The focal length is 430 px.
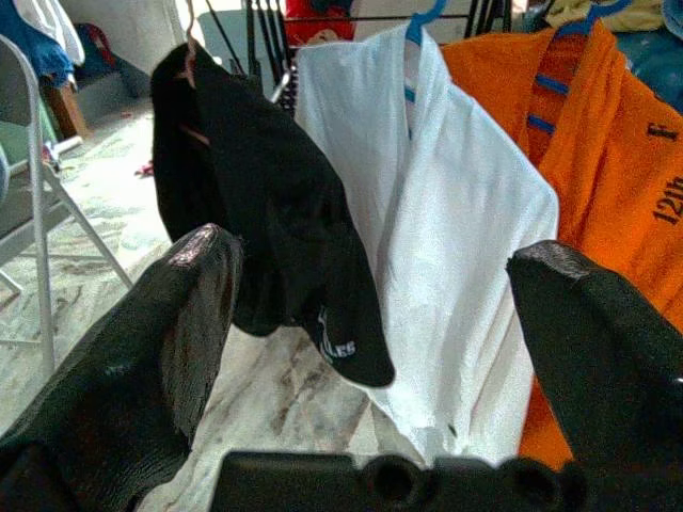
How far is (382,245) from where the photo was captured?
0.507 metres

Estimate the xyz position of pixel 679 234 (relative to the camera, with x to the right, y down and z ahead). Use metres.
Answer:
(0.289, -0.012, 0.369)

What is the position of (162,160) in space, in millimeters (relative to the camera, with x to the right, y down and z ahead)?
(-212, -104, 509)

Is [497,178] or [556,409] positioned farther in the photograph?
[497,178]

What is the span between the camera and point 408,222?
18.23 inches

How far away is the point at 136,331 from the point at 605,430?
75mm

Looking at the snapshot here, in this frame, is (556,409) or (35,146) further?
(35,146)

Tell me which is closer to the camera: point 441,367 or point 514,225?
point 514,225

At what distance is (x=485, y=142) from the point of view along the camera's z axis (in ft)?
1.249

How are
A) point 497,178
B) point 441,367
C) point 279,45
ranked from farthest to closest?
point 279,45, point 441,367, point 497,178

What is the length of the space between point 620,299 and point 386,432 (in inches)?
34.55

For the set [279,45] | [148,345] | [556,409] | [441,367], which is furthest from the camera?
[279,45]

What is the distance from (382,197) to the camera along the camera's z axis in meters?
0.493

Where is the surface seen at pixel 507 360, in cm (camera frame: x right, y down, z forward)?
(18.0, 12.1, 46.7)

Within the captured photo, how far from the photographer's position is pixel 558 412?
0.272 ft

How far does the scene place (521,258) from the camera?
0.095 m

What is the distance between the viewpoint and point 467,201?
0.418m

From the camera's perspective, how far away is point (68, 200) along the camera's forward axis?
0.937 meters

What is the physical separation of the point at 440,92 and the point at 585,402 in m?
0.358

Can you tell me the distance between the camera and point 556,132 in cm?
40.8

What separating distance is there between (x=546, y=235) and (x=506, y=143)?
0.087 m

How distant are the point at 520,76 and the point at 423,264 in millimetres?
217

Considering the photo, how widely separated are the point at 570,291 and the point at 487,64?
0.438 m
